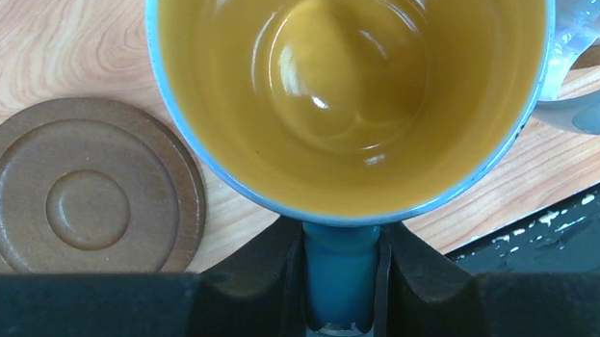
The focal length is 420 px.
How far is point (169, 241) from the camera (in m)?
0.20
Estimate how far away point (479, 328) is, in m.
0.04
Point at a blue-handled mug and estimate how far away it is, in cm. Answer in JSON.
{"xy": [350, 33], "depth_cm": 12.9}
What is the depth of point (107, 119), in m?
0.20
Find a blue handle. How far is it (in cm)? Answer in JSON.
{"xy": [341, 247], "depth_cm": 10.0}
